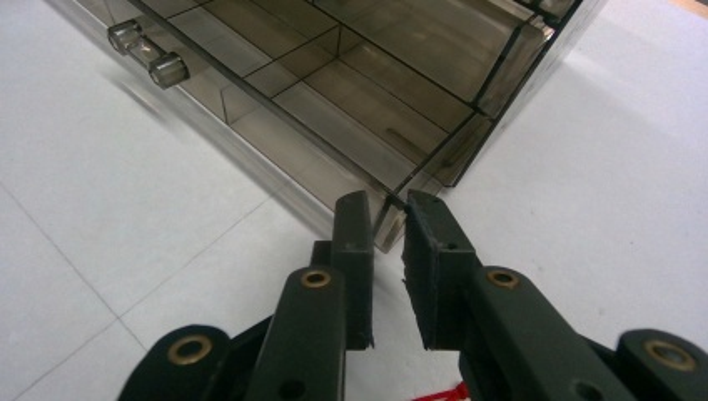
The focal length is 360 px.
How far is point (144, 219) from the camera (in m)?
0.12
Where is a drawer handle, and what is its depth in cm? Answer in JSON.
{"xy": [176, 74], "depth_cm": 12.3}
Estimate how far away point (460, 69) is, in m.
0.11
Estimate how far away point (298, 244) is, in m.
0.12
